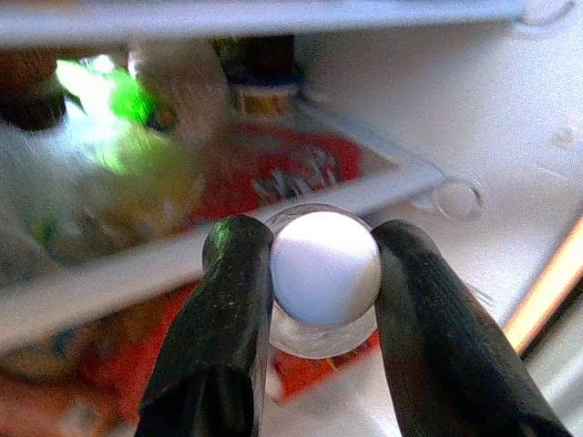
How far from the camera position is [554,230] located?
32.0cm

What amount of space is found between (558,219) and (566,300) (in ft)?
0.27

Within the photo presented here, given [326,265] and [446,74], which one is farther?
[446,74]

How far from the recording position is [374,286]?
90 mm

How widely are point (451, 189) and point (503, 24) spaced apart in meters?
0.15

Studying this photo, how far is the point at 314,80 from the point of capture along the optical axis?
1.523 ft

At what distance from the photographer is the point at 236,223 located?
0.10m

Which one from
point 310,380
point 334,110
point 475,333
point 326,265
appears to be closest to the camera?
point 475,333

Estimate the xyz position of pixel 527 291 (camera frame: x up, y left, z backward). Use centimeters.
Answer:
(-7.3, -22.7, -36.0)

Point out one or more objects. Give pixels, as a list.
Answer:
- small clear white-capped bottle (325,274)

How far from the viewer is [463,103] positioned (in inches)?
13.27

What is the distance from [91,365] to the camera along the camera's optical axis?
34.9 cm

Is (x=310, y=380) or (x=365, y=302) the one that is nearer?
(x=365, y=302)

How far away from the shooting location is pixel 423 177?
14.49 inches

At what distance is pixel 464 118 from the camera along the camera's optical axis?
13.44 inches

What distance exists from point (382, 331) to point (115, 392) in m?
0.34

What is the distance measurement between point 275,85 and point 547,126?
0.29 meters

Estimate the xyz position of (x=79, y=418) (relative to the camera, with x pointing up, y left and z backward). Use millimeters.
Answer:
(-177, 189, -324)
